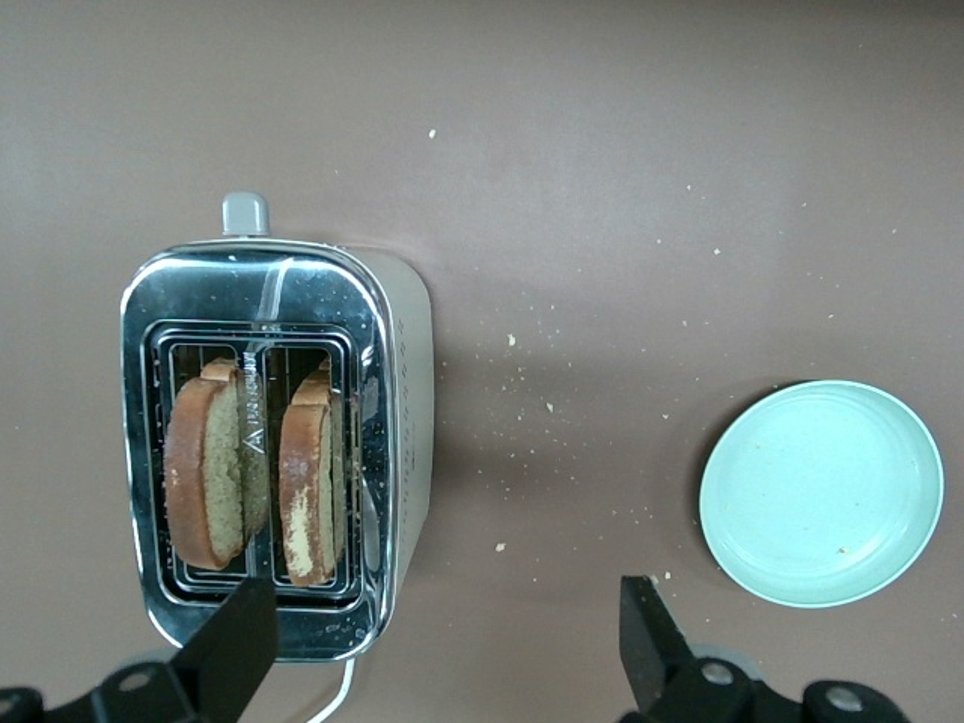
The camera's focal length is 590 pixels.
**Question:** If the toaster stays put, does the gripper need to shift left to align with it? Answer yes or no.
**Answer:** yes

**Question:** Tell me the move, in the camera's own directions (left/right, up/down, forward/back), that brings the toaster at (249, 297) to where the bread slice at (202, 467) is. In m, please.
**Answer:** left by 0.012 meters, down by 0.085 meters, back by 0.027 meters

